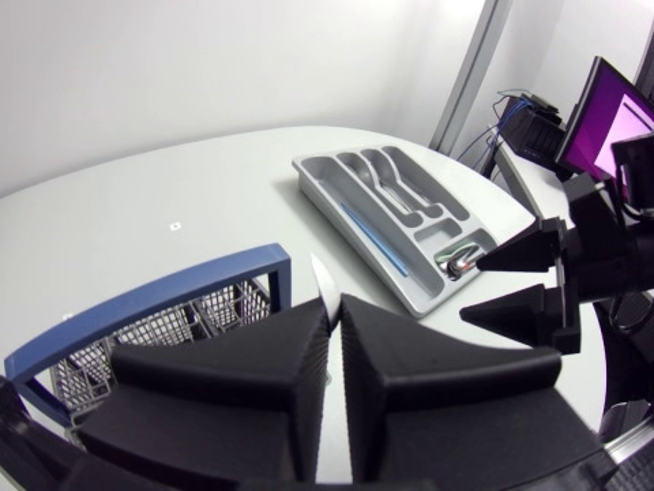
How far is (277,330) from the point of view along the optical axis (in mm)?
67

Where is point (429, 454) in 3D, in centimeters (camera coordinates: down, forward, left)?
(3.0, 3.4, -1.4)

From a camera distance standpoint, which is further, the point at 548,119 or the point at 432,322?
the point at 548,119

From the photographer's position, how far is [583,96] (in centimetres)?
68.3

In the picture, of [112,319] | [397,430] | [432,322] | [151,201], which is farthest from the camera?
[151,201]

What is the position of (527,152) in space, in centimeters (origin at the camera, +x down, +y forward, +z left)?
(-37.2, 103.7, -83.0)

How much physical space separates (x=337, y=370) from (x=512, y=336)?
0.219 m

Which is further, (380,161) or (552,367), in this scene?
(380,161)

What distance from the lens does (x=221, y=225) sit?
48.6 centimetres

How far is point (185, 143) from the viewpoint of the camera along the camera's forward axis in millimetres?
630

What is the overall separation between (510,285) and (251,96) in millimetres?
709

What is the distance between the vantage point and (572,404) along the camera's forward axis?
0.345m

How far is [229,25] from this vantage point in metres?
0.501

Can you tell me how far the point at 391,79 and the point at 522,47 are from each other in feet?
3.298

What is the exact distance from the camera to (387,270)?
1.425ft

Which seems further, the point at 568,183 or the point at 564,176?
the point at 564,176

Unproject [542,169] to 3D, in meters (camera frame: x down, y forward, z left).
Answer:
(-0.303, 1.044, -0.911)

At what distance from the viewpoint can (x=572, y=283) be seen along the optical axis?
0.569ft

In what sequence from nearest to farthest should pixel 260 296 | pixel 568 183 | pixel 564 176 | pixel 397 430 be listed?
pixel 397 430 < pixel 568 183 < pixel 260 296 < pixel 564 176

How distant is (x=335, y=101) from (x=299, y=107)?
122 millimetres

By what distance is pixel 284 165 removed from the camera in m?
0.642

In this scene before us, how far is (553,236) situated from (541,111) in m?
1.087

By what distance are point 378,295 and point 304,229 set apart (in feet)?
0.542
